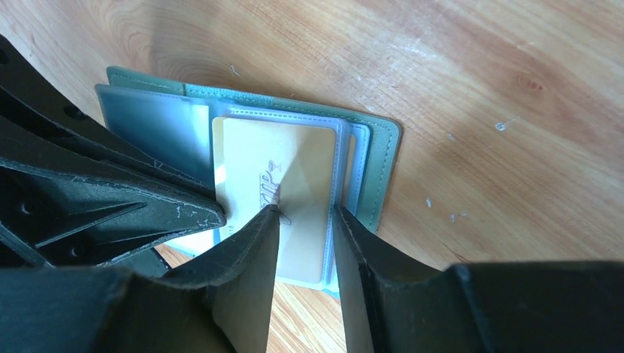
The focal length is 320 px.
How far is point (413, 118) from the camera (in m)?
0.124
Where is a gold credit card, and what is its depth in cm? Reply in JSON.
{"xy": [274, 156], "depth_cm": 14.2}
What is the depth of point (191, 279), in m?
0.067
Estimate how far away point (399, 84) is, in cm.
12.3
